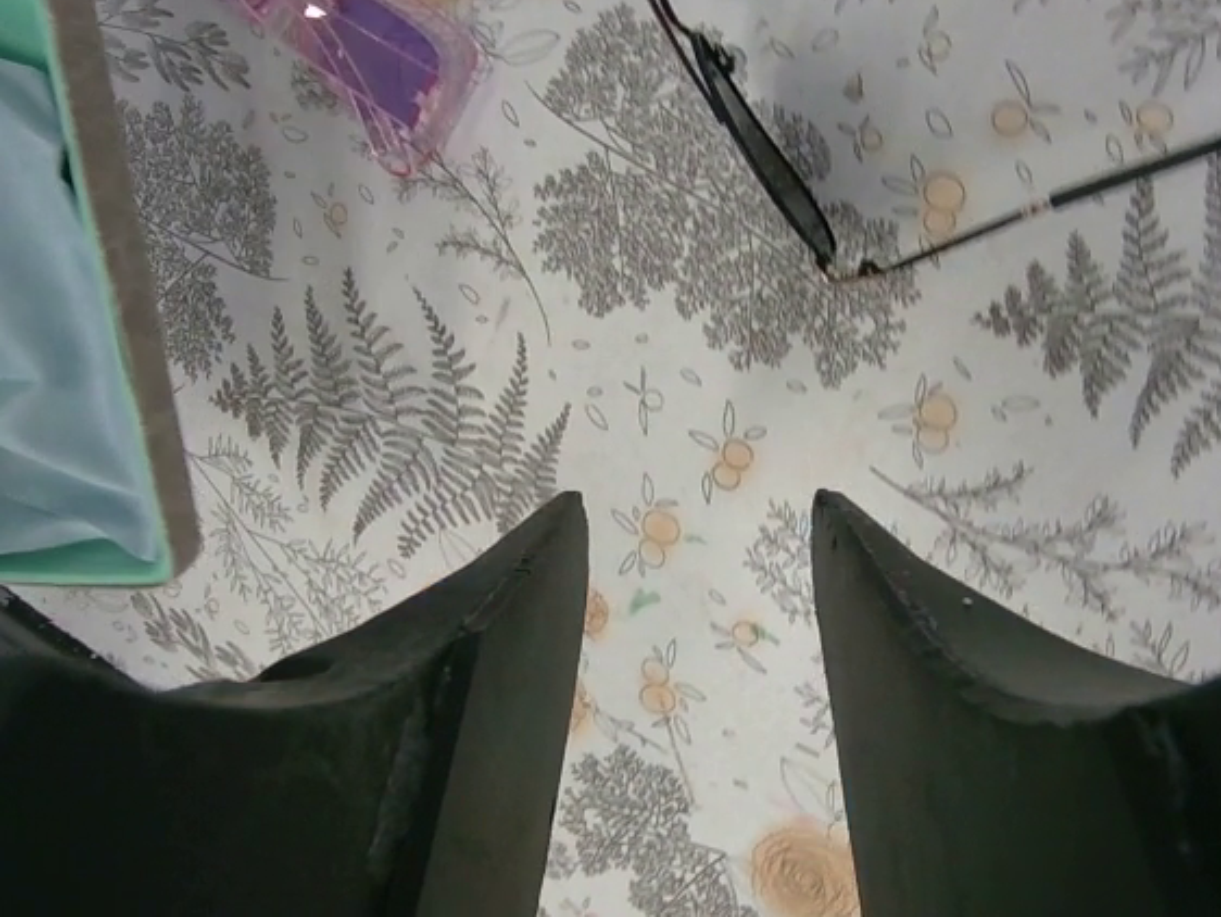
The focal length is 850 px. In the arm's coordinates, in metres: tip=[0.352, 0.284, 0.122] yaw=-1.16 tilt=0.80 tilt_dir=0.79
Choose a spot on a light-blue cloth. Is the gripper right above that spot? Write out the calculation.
Light-blue cloth: at (74, 487)
Spot straight below the gripper: (829, 422)
Error right in the picture ≈ -0.194 m
Error up in the picture ≈ -0.015 m
Picture right, in the arm's axes = (cos(yaw), sin(yaw)) = (cos(-1.16), sin(-1.16)) = (0.399, -0.917)
Picture up, in the arm's axes = (-sin(yaw), cos(yaw)) = (0.917, 0.399)
Move = error right · picture right + error up · picture up = -0.194 · (0.399, -0.917) + (-0.015) · (0.917, 0.399) = (-0.091, 0.172) m
New position = tip + move = (0.352, 0.284) + (-0.091, 0.172) = (0.261, 0.456) m
Length of the move = √((-0.091)² + 0.172²) = 0.195 m
Lined up (within 0.02 m)? 0.195 ≥ 0.02, so no
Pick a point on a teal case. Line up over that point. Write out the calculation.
Teal case: at (51, 35)
Spot straight below the gripper: (829, 422)
Error right in the picture ≈ -0.154 m
Error up in the picture ≈ 0.097 m
Picture right, in the arm's axes = (cos(yaw), sin(yaw)) = (cos(-1.16), sin(-1.16)) = (0.399, -0.917)
Picture up, in the arm's axes = (-sin(yaw), cos(yaw)) = (0.917, 0.399)
Move = error right · picture right + error up · picture up = -0.154 · (0.399, -0.917) + 0.097 · (0.917, 0.399) = (0.028, 0.180) m
New position = tip + move = (0.352, 0.284) + (0.028, 0.180) = (0.380, 0.464) m
Length of the move = √(0.028² + 0.180²) = 0.182 m
Lined up to begin with (within 0.02 m)? 0.182 ≥ 0.02, so no
